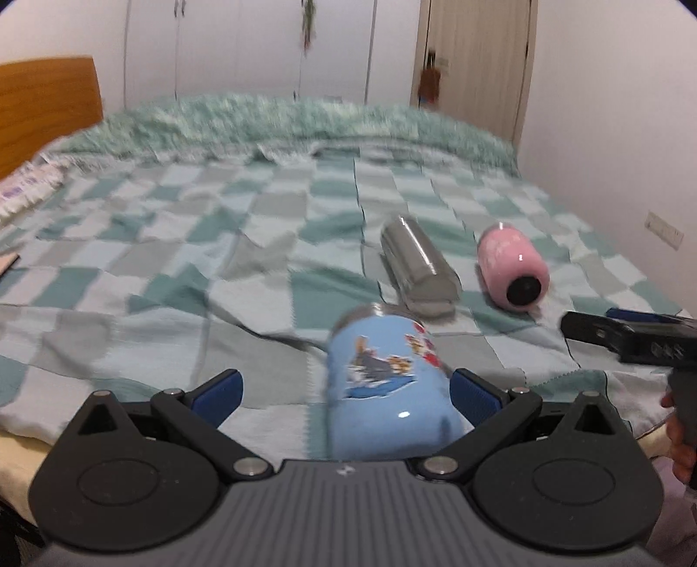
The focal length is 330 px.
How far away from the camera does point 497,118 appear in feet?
6.58

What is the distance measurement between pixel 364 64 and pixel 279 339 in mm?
2104

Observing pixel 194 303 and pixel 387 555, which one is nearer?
pixel 387 555

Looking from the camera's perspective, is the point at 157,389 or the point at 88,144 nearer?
the point at 157,389

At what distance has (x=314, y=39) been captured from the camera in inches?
64.02

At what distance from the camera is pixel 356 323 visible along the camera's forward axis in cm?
22.5

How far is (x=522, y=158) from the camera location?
7.059 feet

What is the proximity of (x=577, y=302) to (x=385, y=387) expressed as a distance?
1.269 ft

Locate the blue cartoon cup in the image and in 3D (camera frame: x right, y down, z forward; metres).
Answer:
(386,384), at (0.021, 0.052, 0.174)

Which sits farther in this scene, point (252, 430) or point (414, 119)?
point (414, 119)

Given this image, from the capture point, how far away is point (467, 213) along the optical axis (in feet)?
2.16

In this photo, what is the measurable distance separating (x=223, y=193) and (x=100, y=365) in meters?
0.51

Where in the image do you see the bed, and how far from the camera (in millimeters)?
(131, 270), 379 millimeters

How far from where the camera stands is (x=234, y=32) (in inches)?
60.08

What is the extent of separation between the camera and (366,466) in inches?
2.42

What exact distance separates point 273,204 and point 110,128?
95.7 cm

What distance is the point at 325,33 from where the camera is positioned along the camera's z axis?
1606mm

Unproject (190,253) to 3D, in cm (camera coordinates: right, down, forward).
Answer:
(-22.4, -5.1, 42.5)

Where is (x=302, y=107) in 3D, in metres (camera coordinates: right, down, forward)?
(-0.154, -0.621, 0.979)
